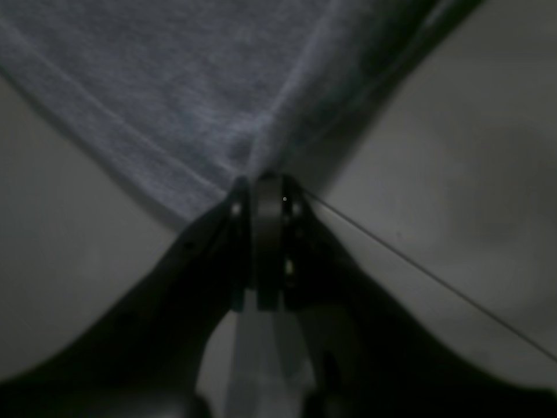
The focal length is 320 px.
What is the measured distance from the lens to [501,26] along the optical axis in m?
0.10

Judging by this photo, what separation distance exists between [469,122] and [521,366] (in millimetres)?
82

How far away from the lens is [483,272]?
10.7 centimetres

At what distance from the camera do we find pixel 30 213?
0.535ft

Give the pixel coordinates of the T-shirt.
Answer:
(166, 93)

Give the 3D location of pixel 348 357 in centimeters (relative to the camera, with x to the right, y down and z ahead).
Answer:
(1.4, 3.0, 6.3)

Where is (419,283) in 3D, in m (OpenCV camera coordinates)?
(0.049, 0.026, 0.112)

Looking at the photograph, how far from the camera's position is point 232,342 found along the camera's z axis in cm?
14.0

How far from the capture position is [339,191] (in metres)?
0.12

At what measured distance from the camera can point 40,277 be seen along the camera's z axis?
169 millimetres

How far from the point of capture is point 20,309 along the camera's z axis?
0.18 m

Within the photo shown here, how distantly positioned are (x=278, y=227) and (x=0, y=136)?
16.7cm

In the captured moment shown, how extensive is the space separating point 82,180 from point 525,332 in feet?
0.62

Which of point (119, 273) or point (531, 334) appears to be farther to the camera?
point (119, 273)

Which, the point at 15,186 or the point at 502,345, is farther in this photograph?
the point at 15,186

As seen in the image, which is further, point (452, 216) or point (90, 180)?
point (90, 180)

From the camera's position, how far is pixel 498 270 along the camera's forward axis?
10.5 centimetres
